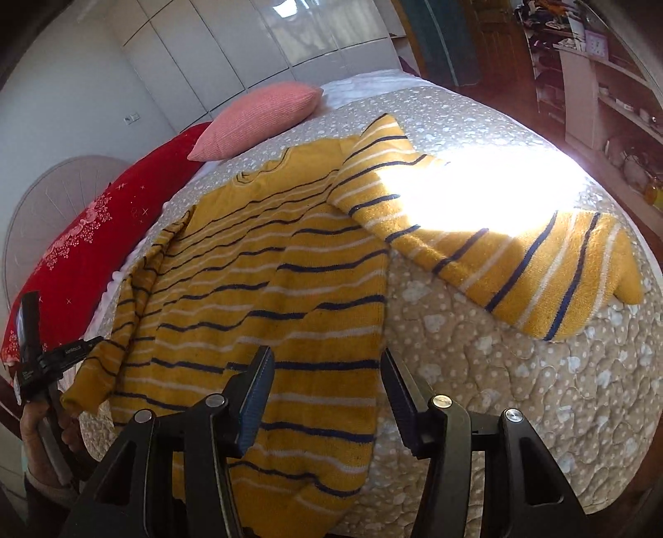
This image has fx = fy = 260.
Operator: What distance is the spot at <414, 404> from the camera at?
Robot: 74 mm
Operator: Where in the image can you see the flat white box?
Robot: I can't answer that: there isn't a flat white box in the photo.
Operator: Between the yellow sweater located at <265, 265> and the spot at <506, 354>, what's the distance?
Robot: 209 mm
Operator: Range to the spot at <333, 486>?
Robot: 117 mm
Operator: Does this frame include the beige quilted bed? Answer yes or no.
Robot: Yes
